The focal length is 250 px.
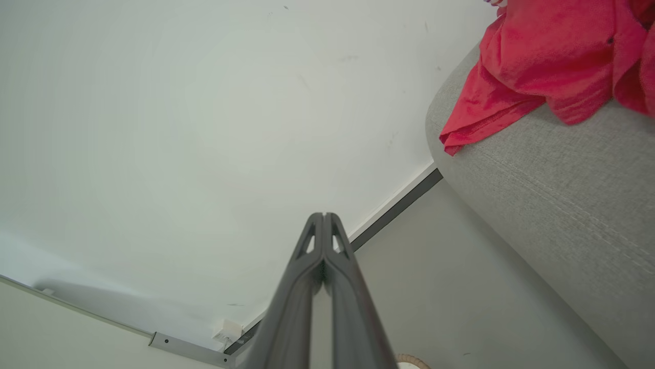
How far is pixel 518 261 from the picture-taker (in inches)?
18.93

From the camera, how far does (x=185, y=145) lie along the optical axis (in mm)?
630

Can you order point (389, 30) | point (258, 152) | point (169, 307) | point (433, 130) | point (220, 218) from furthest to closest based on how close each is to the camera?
1. point (169, 307)
2. point (220, 218)
3. point (258, 152)
4. point (389, 30)
5. point (433, 130)

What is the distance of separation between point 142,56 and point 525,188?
712mm

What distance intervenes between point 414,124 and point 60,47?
81.5 cm

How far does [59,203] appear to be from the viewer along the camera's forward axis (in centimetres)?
67.7

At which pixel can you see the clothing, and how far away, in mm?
(538, 56), 181 mm

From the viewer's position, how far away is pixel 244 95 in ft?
1.904

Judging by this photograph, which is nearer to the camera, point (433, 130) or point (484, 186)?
point (484, 186)

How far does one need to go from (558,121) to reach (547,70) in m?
0.044

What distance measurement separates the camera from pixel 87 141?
59.7 centimetres

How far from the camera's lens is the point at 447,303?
0.542m

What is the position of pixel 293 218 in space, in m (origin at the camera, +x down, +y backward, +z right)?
(0.045, -0.783, -0.104)

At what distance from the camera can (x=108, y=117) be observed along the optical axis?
573 millimetres

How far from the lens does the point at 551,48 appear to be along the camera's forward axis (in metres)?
0.172

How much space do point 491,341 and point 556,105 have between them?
0.433m

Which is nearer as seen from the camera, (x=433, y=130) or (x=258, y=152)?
(x=433, y=130)

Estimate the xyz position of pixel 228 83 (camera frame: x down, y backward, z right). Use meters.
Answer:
(-0.274, -0.563, -0.224)
